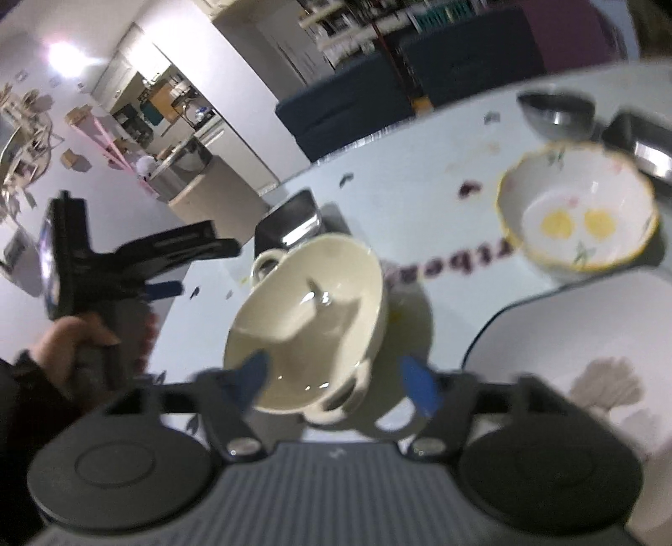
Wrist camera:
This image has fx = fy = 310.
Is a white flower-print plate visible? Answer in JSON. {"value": true}
